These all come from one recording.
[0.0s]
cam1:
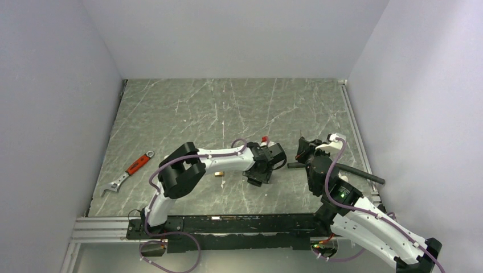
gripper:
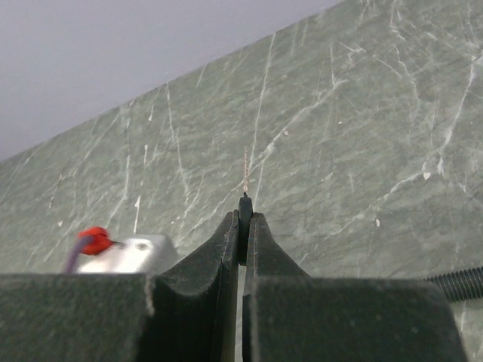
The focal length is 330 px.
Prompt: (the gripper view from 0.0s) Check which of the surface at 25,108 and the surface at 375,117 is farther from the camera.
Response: The surface at 25,108.

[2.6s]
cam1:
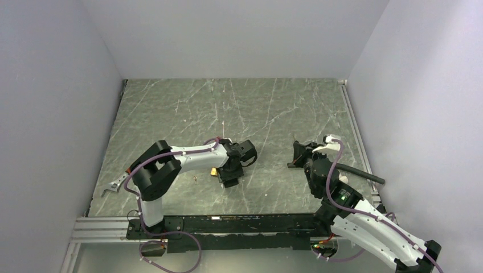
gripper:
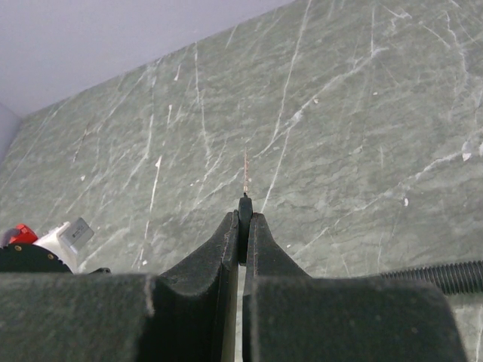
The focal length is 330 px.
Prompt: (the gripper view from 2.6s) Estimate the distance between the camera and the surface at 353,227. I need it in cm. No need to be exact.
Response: 33 cm.

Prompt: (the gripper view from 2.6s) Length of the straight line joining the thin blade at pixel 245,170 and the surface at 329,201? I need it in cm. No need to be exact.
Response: 12 cm.

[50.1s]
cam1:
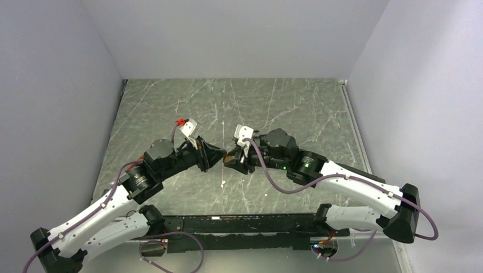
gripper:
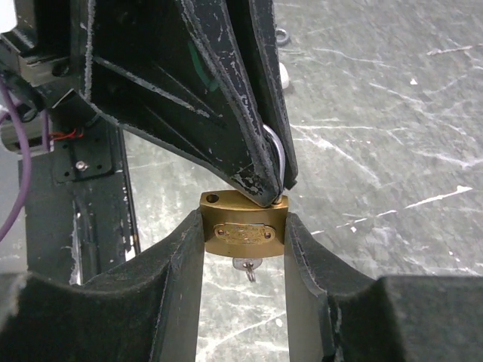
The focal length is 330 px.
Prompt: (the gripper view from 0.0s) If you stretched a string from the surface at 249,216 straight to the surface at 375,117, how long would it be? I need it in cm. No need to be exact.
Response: 34 cm.

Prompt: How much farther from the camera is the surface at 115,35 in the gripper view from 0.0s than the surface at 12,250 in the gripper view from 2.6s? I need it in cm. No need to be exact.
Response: 40 cm.

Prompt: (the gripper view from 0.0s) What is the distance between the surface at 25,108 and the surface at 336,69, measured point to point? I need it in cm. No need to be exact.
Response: 67 cm.

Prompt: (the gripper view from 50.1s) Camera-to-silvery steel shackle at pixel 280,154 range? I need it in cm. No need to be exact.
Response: 13 cm.

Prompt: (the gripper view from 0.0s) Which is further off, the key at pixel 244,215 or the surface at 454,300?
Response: The surface at 454,300.

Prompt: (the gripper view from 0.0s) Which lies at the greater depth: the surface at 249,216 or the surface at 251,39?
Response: The surface at 251,39.

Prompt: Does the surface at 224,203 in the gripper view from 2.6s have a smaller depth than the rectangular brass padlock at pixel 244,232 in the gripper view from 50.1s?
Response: No.

